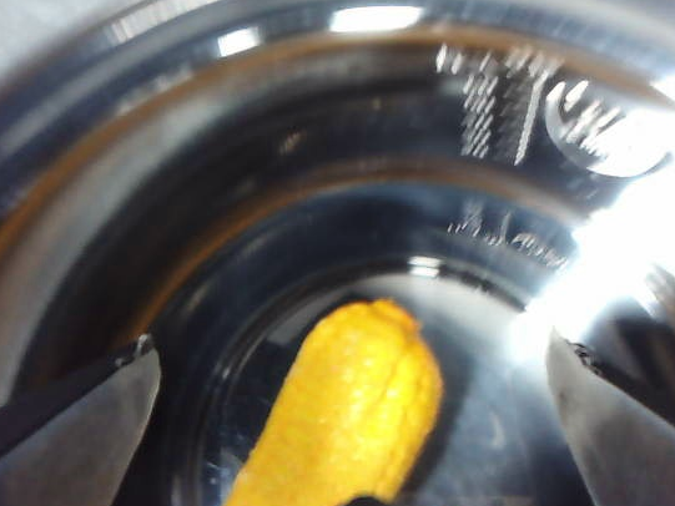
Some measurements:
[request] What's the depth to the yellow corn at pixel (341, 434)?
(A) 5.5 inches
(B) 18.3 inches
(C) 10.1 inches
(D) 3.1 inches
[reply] A
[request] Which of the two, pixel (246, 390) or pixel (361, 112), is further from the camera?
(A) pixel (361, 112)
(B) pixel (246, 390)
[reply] B
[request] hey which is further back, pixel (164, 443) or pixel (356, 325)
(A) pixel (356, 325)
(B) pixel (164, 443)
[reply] B
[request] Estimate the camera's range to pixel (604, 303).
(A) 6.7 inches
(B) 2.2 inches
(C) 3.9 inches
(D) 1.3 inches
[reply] A
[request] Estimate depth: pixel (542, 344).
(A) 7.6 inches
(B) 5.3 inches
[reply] A
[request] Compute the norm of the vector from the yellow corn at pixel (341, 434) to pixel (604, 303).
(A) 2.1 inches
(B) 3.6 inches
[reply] B
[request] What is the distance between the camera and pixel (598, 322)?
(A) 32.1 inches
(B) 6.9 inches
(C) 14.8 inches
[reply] B
